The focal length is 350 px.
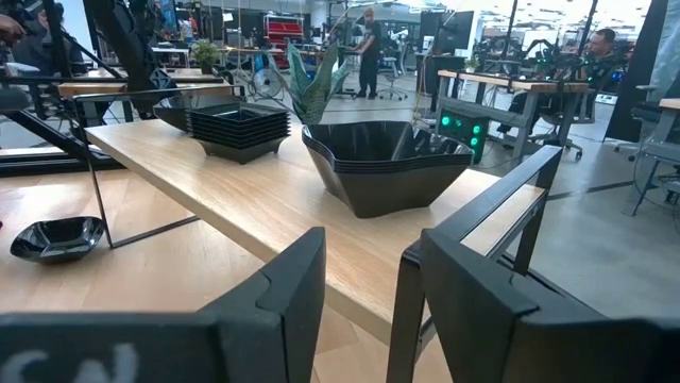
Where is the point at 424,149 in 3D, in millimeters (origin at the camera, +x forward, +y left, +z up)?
(262, -65, 33)

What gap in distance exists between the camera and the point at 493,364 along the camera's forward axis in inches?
2.55

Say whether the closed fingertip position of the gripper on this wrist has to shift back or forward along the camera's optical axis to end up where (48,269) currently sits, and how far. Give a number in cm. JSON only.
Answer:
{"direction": "forward", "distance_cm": 24.4}

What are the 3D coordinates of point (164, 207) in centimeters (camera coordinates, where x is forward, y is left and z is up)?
(48.4, 24.5, -2.1)

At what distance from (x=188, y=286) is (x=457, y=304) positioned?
0.32 metres

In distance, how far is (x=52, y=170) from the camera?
629 millimetres

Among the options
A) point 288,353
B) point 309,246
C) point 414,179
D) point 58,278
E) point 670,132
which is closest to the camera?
point 288,353

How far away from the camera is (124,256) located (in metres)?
0.38

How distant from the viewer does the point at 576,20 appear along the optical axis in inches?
120.36

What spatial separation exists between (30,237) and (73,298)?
0.430 feet

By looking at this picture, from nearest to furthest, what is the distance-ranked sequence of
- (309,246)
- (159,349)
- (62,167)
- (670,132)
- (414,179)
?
(159,349)
(309,246)
(414,179)
(62,167)
(670,132)

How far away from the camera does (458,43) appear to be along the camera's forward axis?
3.42m

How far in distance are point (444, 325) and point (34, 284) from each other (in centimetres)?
40.5

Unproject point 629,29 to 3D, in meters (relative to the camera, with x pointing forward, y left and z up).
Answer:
(3.232, -2.759, 1.550)

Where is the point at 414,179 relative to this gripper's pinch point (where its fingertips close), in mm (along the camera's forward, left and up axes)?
(95, -35, 27)

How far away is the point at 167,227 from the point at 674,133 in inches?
119.07

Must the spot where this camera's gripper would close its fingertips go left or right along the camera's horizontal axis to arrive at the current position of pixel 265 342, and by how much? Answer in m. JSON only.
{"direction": "left", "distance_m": 0.021}

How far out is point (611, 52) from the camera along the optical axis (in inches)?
129.14

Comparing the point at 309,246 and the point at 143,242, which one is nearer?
the point at 309,246

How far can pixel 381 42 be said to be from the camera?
4345 millimetres

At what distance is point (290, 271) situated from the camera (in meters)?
0.07

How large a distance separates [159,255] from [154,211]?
118mm

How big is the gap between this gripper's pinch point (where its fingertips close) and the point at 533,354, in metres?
0.06

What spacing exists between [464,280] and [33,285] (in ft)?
1.36

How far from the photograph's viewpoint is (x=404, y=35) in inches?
170.43

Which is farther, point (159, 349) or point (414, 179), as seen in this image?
point (414, 179)

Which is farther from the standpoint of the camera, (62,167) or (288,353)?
(62,167)
